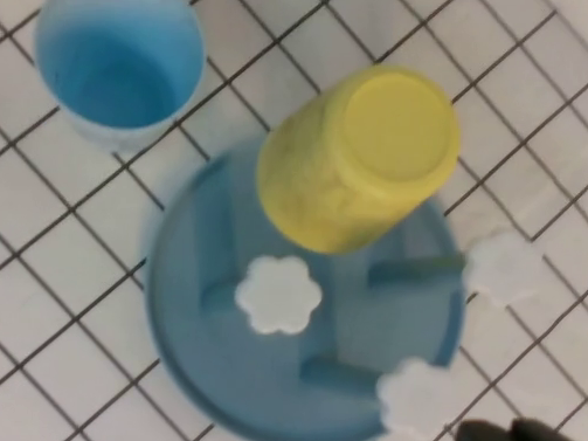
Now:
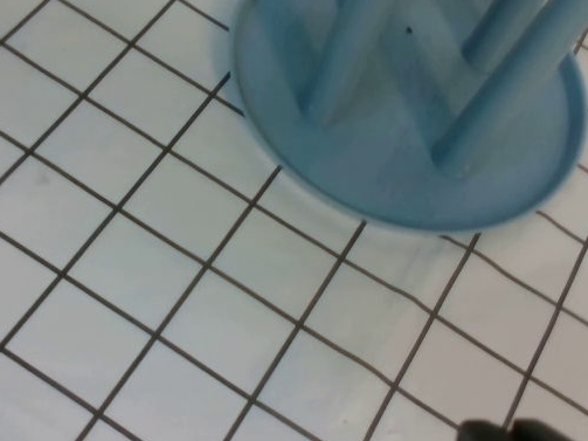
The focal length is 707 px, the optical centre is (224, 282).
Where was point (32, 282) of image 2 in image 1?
out of view
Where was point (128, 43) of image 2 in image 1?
[68, 209]
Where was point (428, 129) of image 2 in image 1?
[306, 342]
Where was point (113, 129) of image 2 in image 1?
[35, 291]
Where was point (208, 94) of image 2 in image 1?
[126, 272]
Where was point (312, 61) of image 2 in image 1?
[228, 255]
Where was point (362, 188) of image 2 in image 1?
[228, 388]
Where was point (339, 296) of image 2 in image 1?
out of view
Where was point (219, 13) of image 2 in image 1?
[160, 192]
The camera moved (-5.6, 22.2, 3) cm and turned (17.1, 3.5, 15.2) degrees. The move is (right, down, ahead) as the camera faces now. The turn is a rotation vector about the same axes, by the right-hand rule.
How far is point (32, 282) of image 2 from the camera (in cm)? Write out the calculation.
In image 1: out of view, so can't triangulate
Estimated depth ≈ 30.2 cm
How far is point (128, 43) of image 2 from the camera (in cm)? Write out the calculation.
In image 1: (68, 209)
Lens distortion: small
With the camera's turn undone = (68, 209) rotated by (-17.1, -3.5, -15.2) degrees = (32, 472)
Shift in y = 472 − 43 = 429 px
Pixels from centre = 472 − 282 = 190 px
Depth = (focal length × move down − pixels from centre × move ahead) ÷ shift = (707 × 22.2 − 190 × 3) ÷ 429 = (15695.4 − 570) ÷ 429 = 15125.4 ÷ 429 = 35.3 cm
